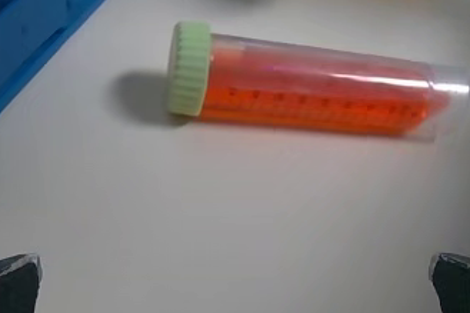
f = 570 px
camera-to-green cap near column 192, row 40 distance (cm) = 20.5
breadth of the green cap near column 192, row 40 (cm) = 1.5
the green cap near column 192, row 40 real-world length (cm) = 3.4
